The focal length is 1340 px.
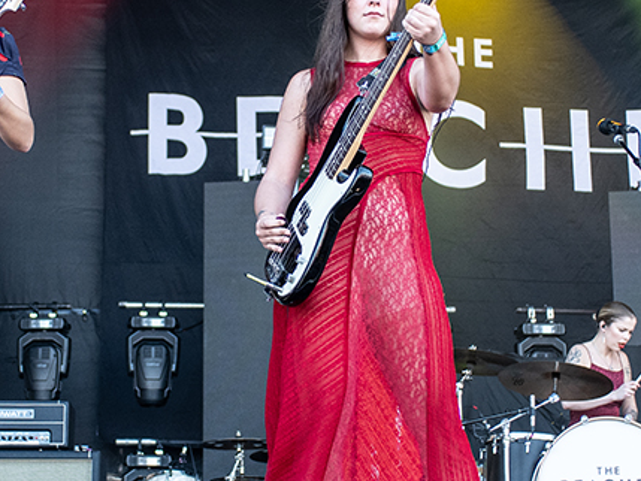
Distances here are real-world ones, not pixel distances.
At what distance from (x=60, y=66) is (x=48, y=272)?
4.75ft

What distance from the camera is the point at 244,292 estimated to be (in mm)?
8535

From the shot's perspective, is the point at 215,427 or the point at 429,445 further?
the point at 215,427

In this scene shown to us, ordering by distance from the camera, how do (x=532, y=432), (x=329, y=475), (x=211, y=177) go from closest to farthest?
(x=329, y=475)
(x=532, y=432)
(x=211, y=177)

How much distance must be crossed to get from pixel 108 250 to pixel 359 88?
18.8 ft

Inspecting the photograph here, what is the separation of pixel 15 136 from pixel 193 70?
6.01m

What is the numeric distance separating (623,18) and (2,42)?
704cm

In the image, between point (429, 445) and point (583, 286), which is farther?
point (583, 286)

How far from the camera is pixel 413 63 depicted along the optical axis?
357cm

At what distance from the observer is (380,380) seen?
133 inches

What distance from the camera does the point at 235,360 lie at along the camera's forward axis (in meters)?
8.41

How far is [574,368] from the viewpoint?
7.33 meters

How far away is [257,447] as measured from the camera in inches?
318

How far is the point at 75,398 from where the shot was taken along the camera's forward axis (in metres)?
8.76

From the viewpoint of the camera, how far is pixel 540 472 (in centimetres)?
691

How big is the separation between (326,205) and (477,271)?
241 inches

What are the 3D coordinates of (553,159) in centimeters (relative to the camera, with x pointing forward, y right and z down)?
(962, 163, -58)

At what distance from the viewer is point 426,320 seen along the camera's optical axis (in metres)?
3.41

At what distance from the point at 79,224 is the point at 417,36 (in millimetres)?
6037

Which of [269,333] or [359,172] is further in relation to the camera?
[269,333]

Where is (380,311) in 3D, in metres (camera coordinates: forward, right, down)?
(3.41, 0.15, 0.18)

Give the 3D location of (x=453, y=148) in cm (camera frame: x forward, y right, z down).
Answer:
(951, 93, -65)

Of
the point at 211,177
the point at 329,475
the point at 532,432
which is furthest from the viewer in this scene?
the point at 211,177
